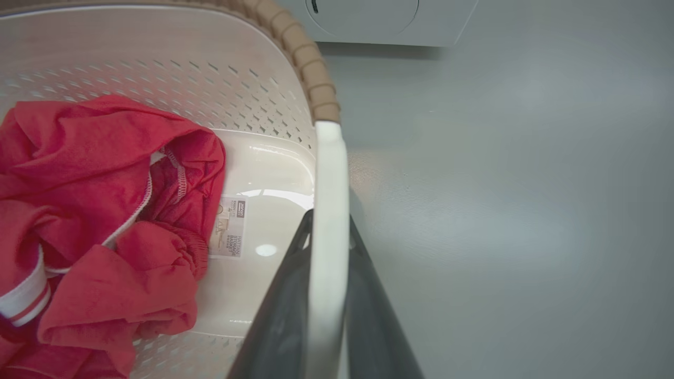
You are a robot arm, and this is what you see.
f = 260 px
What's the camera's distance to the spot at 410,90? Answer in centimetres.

21.7 cm

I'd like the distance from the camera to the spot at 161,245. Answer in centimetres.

17.2 cm

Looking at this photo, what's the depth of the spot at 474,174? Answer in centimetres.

20.5 cm

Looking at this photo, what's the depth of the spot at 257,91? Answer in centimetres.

16.6 cm

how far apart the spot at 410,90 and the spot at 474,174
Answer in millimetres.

86 mm

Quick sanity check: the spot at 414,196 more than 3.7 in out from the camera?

Yes

